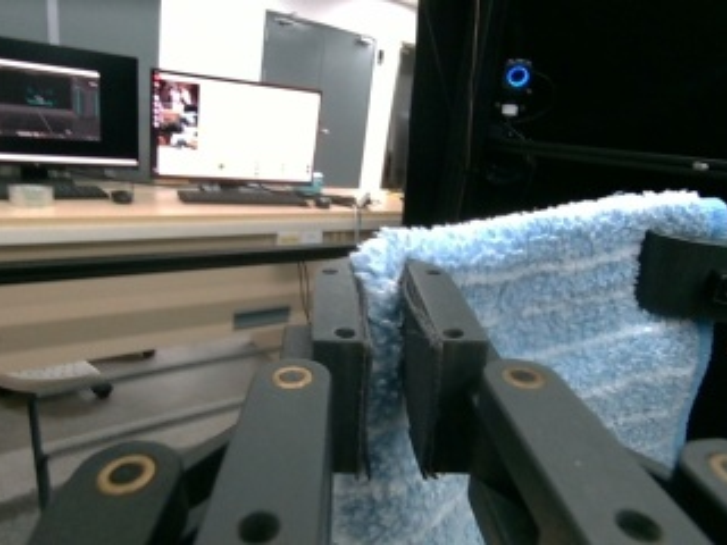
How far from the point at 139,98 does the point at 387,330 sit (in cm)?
174.5

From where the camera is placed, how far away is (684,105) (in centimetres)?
117.5

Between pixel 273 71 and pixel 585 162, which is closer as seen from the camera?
pixel 585 162

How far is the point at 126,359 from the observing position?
1962 mm

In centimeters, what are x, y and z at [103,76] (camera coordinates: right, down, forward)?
(-80.6, -60.9, 146.1)

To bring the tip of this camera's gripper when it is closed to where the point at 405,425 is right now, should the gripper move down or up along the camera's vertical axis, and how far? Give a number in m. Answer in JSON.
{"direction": "down", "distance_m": 0.023}

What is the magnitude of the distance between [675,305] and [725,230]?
0.03 metres

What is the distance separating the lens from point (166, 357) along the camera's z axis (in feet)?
6.65

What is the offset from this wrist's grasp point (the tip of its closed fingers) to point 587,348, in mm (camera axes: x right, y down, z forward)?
(64, 15, 35)

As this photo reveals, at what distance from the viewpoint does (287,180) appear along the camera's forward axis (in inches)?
74.17

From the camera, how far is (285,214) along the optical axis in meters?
1.59

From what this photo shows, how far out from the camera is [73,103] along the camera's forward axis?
4.706 ft

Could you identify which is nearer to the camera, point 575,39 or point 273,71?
point 575,39

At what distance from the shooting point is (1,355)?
118.4 cm

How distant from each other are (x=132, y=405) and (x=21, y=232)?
2.700 ft

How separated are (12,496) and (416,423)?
1572 millimetres

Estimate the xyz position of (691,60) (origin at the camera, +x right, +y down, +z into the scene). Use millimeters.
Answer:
(731, -476, 1157)

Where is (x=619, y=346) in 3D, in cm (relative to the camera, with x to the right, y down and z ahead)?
(7.6, 2.2, 15.4)

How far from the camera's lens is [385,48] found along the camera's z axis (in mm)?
4614

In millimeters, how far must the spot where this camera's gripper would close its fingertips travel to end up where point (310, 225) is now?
1531

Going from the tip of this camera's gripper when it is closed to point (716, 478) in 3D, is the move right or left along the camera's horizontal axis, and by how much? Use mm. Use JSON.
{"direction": "right", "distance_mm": 39}

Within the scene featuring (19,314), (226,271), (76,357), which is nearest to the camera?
(19,314)

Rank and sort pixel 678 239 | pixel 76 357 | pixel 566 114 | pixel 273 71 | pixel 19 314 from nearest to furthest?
pixel 678 239
pixel 19 314
pixel 76 357
pixel 566 114
pixel 273 71

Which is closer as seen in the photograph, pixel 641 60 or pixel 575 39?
pixel 641 60

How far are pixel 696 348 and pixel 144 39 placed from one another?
2.02 m

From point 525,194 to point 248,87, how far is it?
3.239 ft

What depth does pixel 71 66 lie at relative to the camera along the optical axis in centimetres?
140.3
